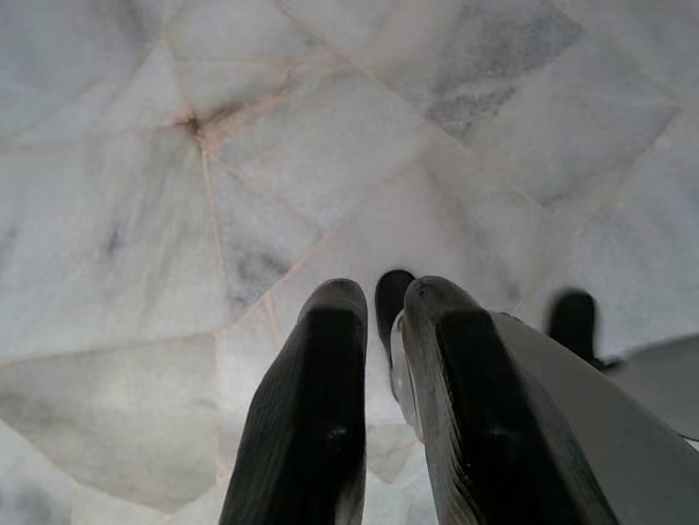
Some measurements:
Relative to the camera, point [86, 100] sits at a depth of 68.0cm.
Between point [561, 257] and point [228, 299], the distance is 50.0cm.
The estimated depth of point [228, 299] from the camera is 66.6cm.
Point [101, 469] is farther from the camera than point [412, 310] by 58.3cm.
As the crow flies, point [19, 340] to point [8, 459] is 18.3cm.
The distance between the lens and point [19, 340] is 67.6cm.
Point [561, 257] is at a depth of 65.8cm.
